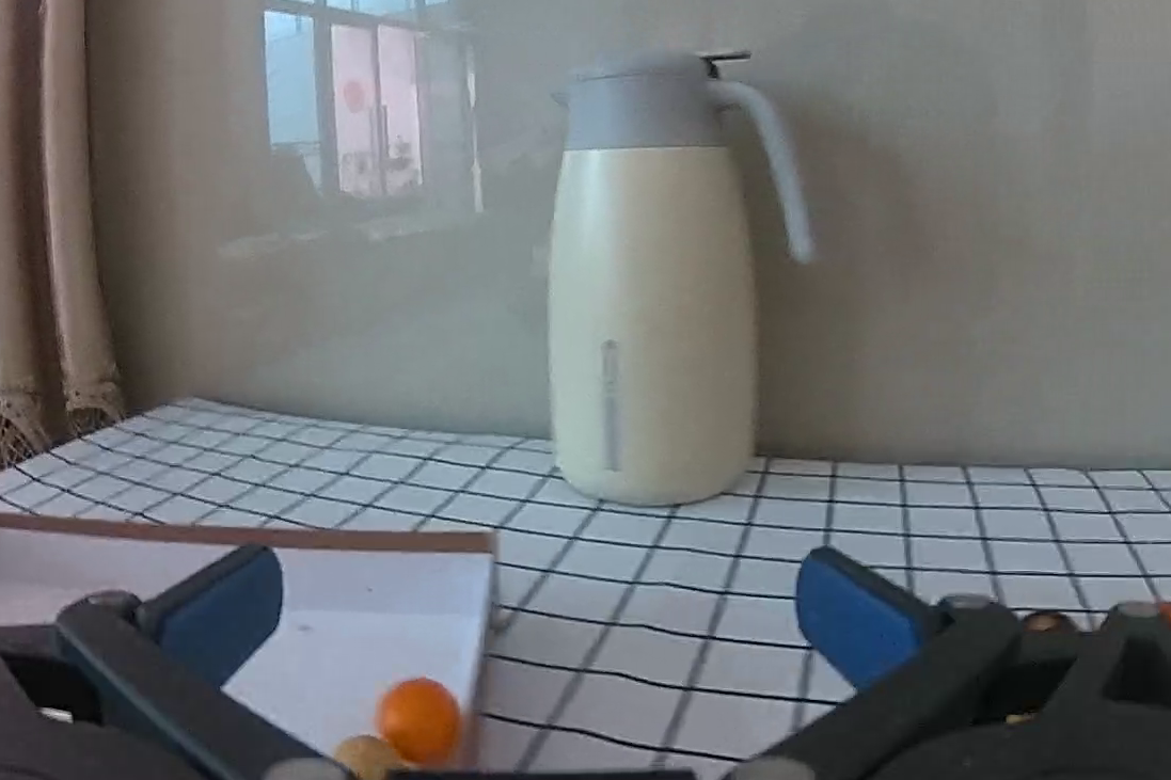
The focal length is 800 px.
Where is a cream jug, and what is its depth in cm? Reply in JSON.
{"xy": [649, 300], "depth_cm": 45.6}
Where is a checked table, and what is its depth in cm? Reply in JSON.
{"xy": [990, 545], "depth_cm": 39.2}
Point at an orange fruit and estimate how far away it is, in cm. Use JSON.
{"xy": [417, 716], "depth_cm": 26.1}
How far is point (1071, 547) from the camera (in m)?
0.371
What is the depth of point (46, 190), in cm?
68.7
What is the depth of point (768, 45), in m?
0.504
